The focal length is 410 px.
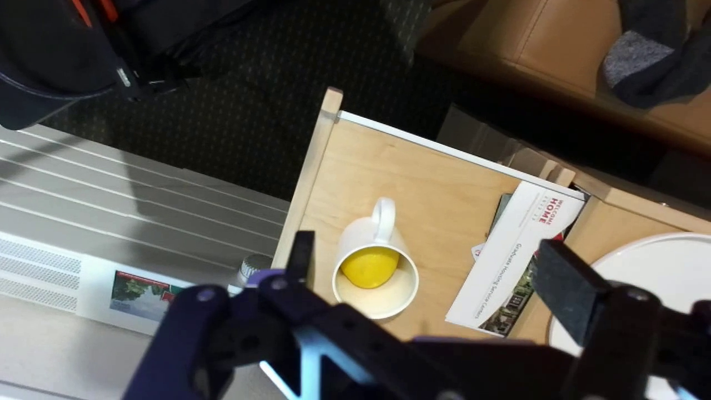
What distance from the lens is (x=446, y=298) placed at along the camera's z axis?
0.567 m

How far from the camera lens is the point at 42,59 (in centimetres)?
39.4

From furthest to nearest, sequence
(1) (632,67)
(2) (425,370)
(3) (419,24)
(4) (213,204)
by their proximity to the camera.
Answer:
(3) (419,24) > (4) (213,204) > (1) (632,67) > (2) (425,370)

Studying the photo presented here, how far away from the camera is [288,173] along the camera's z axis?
1272mm

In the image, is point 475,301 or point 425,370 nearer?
point 425,370

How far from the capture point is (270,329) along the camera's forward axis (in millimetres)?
113

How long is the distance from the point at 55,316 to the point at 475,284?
680 mm

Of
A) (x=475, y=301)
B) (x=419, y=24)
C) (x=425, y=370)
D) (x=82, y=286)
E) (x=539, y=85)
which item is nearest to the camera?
(x=425, y=370)

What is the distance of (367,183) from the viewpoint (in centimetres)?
50.7

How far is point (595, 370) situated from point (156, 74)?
0.460 meters

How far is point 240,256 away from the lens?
2.579 feet

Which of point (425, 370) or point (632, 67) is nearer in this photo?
point (425, 370)

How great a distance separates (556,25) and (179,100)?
3.434 feet

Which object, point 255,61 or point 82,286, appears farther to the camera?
point 255,61

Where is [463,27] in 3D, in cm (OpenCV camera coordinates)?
(17.6, -28.7, 66.7)

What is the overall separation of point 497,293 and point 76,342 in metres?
0.654

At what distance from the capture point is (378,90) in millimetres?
1183

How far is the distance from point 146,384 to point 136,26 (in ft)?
1.369

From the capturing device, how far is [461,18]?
2.301ft

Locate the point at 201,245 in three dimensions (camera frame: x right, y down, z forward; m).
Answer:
(-0.294, 0.082, 0.780)

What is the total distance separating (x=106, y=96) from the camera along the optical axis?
1193 millimetres

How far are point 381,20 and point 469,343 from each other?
1151 mm

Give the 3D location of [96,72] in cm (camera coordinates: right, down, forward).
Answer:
(-25.0, -12.6, 39.5)
